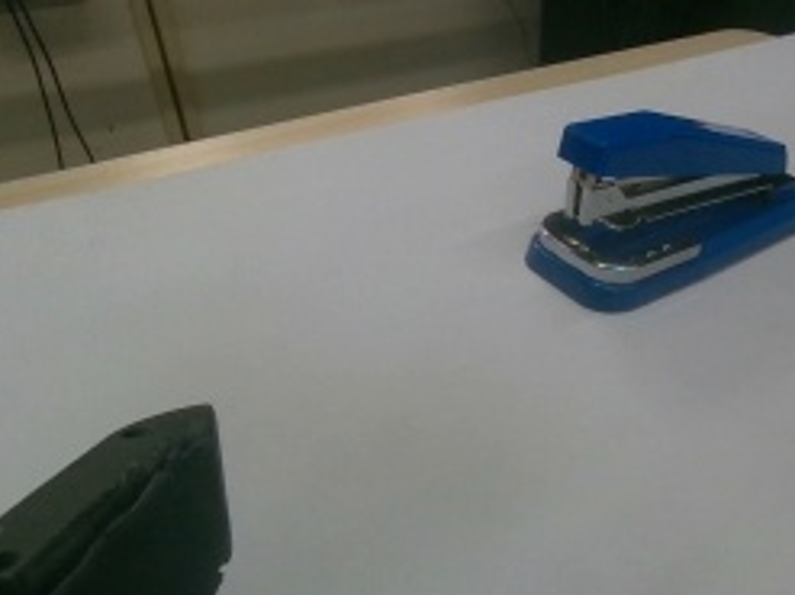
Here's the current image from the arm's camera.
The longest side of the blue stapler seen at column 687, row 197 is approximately 108 millimeters.
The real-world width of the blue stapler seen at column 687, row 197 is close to 69 millimeters.
